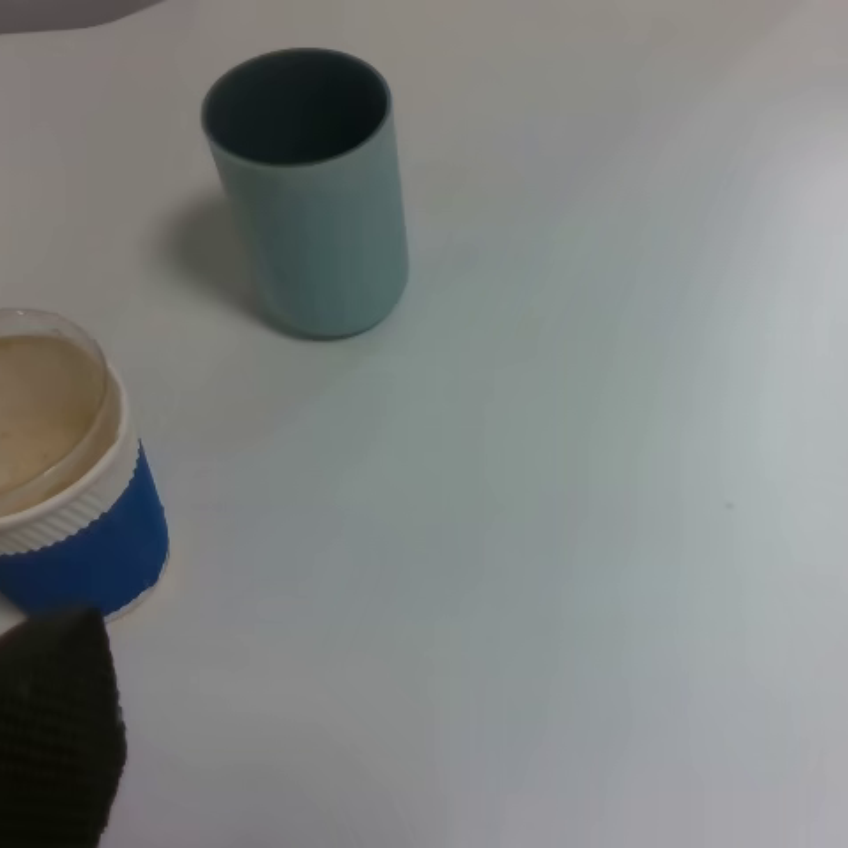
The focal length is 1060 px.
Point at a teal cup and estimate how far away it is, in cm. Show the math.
Pixel: (310, 189)
Endpoints: (277, 51), (367, 329)
Span in pixels = sqrt((367 - 277)**2 + (329 - 51)**2) = 292 px
Actual span ~ 11.3 cm
Distance from the camera = focal length * actual span / span in pixels = 1060 * 11.3 / 292 = 41.0 cm
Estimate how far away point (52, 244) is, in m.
0.487
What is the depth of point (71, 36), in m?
0.591
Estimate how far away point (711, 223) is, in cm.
50.0
